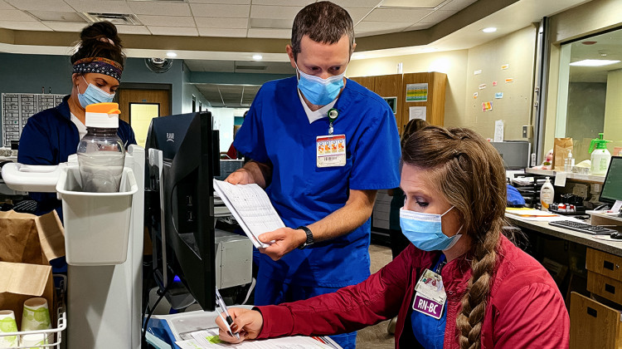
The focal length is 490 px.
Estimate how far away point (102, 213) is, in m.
0.631
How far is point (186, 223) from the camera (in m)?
0.831
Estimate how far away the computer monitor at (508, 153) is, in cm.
478.5
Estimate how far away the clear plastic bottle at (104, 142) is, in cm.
68.1
